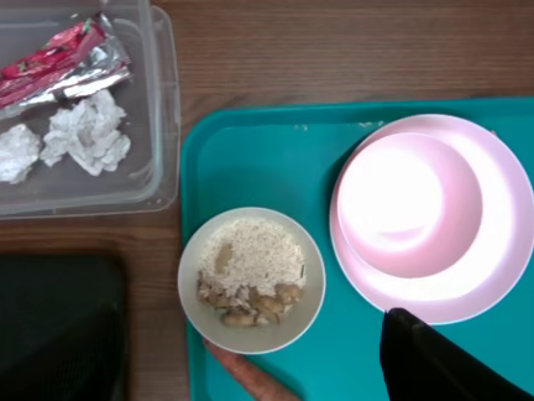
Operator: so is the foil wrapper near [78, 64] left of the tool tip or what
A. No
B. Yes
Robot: B
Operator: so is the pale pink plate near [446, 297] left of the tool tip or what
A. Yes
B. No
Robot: B
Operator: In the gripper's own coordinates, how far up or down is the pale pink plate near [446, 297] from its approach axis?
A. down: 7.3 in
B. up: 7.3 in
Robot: A
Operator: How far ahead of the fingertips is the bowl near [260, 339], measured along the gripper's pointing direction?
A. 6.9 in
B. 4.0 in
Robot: A
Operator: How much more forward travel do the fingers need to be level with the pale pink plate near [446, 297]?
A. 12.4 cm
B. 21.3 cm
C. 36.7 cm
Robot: B
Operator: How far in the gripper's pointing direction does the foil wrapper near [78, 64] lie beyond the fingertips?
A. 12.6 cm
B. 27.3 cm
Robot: B
